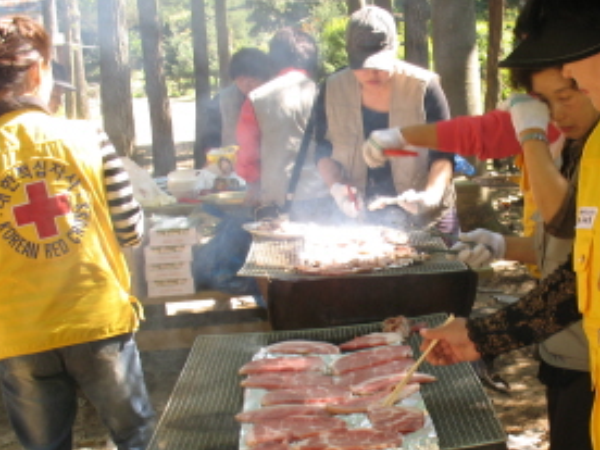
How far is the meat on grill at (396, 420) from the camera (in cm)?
266.4
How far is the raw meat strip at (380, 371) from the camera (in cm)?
308.4
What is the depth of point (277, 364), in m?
3.139
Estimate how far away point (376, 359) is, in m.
3.188
